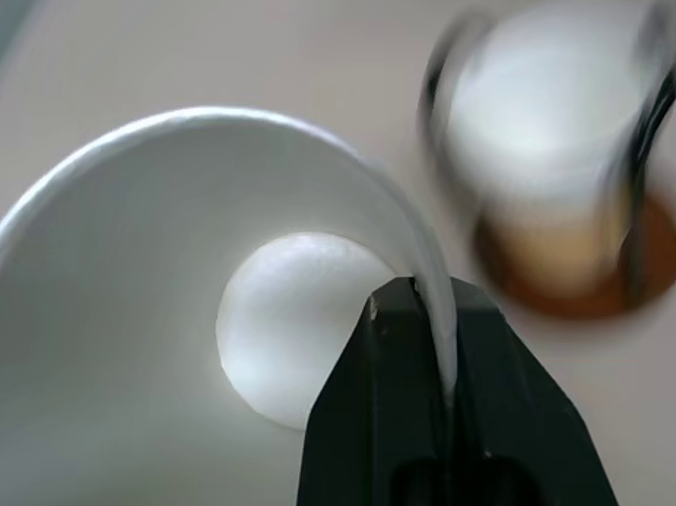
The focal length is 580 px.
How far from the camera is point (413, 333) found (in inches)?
2.71

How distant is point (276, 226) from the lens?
0.406 feet

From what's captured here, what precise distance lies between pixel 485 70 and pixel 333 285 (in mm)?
152

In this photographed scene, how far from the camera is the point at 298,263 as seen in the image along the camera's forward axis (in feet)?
0.42

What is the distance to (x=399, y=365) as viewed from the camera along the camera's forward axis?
0.212ft

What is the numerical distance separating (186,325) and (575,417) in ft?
0.29

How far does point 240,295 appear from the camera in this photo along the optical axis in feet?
0.43

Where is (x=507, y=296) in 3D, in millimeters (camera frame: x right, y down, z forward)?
(88, 23, 296)

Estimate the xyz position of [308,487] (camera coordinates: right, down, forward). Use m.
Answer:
(-0.003, 0.024, 0.058)

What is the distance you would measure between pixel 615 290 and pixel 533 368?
23.6 cm

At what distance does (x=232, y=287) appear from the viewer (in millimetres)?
131

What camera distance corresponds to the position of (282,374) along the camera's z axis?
13.0cm

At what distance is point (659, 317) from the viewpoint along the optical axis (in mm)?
265
